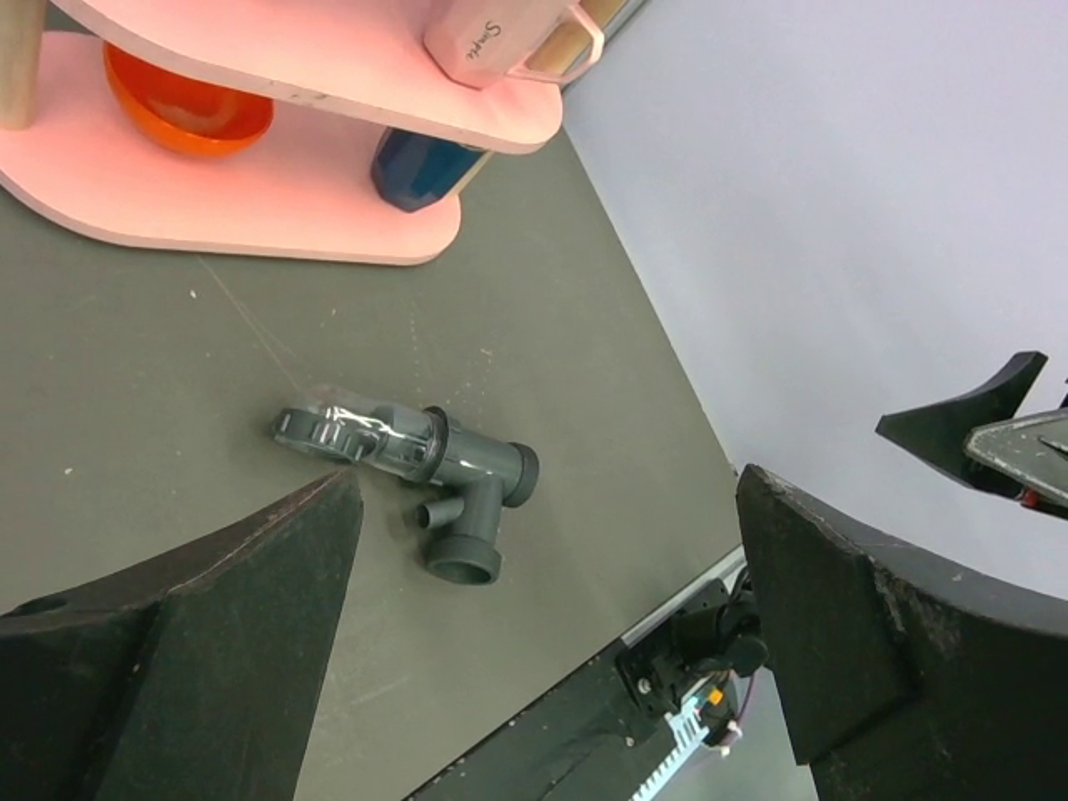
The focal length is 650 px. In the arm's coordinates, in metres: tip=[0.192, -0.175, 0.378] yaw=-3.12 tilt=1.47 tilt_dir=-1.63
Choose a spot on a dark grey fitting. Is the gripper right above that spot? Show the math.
Dark grey fitting: pixel (336, 424)
Where the gripper would land: (181, 685)
Error right in the picture: about 0.042 m
Error up in the picture: about 0.169 m
Picture right, in the arm's axes = (cos(yaw), sin(yaw)) = (cos(-3.12), sin(-3.12)) = (-1.000, -0.022)
Picture up, in the arm's axes = (-sin(yaw), cos(yaw)) = (0.022, -1.000)
Move = error right * picture right + error up * picture up = 0.042 * (-1.000, -0.022) + 0.169 * (0.022, -1.000) = (-0.038, -0.170) m
Goal = tip + move = (0.192, -0.175) + (-0.038, -0.170) = (0.154, -0.345) m
Distance to move = sqrt((-0.038)^2 + (-0.170)^2) = 0.174 m
Lined up (within 0.02 m)? 0.174 >= 0.02, so no
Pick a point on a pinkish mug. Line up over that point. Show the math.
Pinkish mug: pixel (484, 40)
Where the gripper would land: (181, 685)
Error right in the picture: about 0.029 m
Error up in the picture: about 0.384 m
Picture right, in the arm's axes = (cos(yaw), sin(yaw)) = (cos(-3.12), sin(-3.12)) = (-1.000, -0.022)
Picture up, in the arm's axes = (-sin(yaw), cos(yaw)) = (0.022, -1.000)
Move = error right * picture right + error up * picture up = 0.029 * (-1.000, -0.022) + 0.384 * (0.022, -1.000) = (-0.021, -0.385) m
Goal = tip + move = (0.192, -0.175) + (-0.021, -0.385) = (0.171, -0.560) m
Distance to move = sqrt((-0.021)^2 + (-0.385)^2) = 0.386 m
Already lined up (within 0.02 m)? 0.386 >= 0.02, so no
